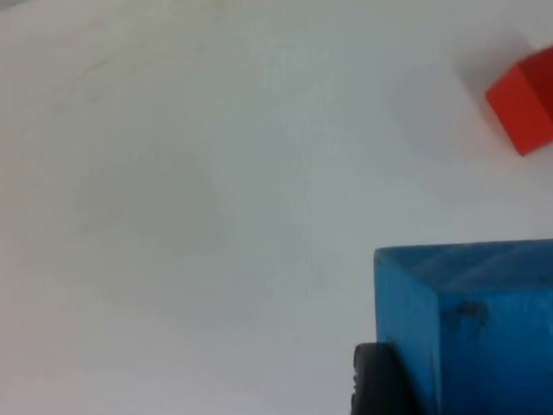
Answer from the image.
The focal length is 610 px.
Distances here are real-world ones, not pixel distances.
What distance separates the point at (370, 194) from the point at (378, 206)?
Roughly 9 millimetres.
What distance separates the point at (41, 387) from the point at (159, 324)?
Roughly 73 millimetres.
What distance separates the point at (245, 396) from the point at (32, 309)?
Roughly 131 millimetres.
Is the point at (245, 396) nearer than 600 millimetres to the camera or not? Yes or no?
yes
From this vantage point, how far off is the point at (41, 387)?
Roughly 343 millimetres.
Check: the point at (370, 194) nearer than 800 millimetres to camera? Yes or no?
yes
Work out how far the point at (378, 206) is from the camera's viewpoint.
I'd say 366 millimetres.
